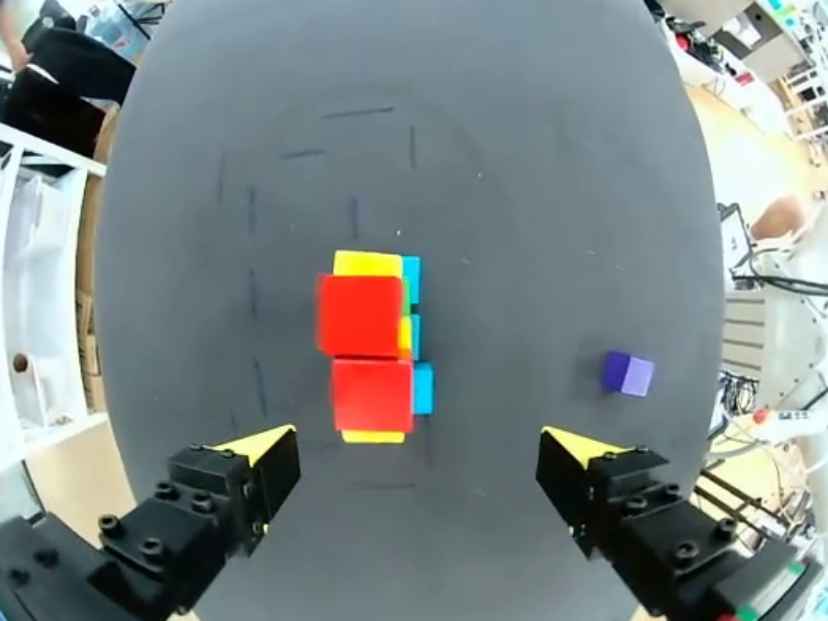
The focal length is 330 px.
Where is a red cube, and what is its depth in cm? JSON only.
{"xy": [372, 389], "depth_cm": 12.1}
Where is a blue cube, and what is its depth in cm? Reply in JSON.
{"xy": [424, 370], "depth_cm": 21.5}
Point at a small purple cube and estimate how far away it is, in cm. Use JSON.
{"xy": [628, 375], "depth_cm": 21.5}
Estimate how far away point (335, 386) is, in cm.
12.1
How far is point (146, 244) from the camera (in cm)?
23.0
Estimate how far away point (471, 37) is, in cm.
23.1
